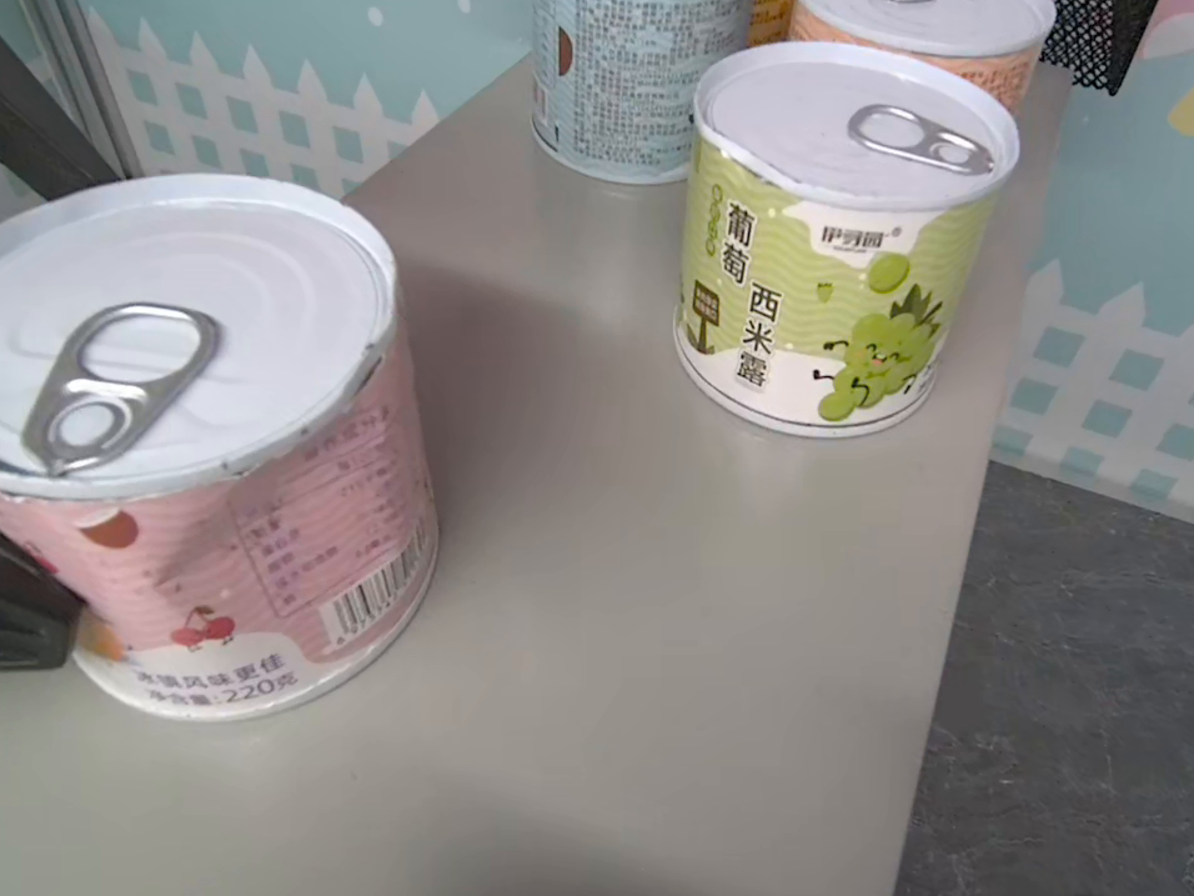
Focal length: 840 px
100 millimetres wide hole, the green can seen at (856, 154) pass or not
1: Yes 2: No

1: Yes

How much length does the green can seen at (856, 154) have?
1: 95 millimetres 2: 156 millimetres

1: 95 millimetres

